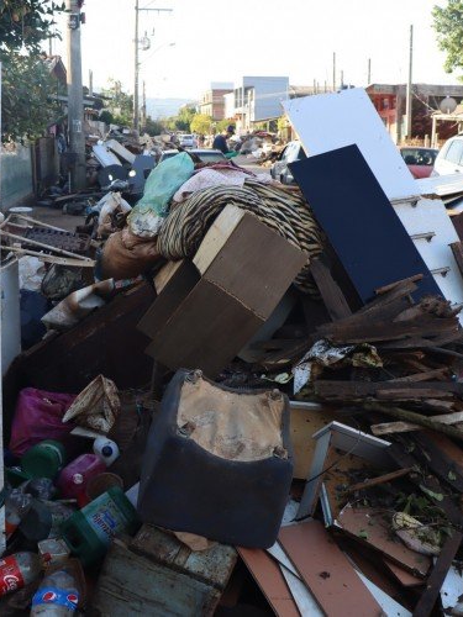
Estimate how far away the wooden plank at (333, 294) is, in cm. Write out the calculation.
Edges: (313, 259), (342, 318)
Physical size ~ 40.3 cm
Size in pixels = sqrt((342 - 313)**2 + (318 - 259)**2) = 66 px
Focal length ~ 770 px
Depth = focal length * physical size / size in pixels = 770 * 40.3 / 66 = 470.2 cm
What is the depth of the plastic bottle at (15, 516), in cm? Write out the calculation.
Edges: (26, 493), (6, 538)
Physical size ~ 23.6 cm
Size in pixels = sqrt((26 - 6)**2 + (538 - 493)**2) = 49 px
Depth = focal length * physical size / size in pixels = 770 * 23.6 / 49 = 370.9 cm
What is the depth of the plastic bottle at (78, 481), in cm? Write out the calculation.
Edges: (94, 454), (65, 498)
Physical size ~ 28.0 cm
Size in pixels = sqrt((94 - 65)**2 + (498 - 454)**2) = 53 px
Depth = focal length * physical size / size in pixels = 770 * 28.0 / 53 = 406.8 cm
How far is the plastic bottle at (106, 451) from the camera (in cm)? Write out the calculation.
Edges: (95, 438), (117, 459)
Physical size ~ 16.4 cm
Size in pixels = sqrt((117 - 95)**2 + (459 - 438)**2) = 30 px
Depth = focal length * physical size / size in pixels = 770 * 16.4 / 30 = 420.9 cm
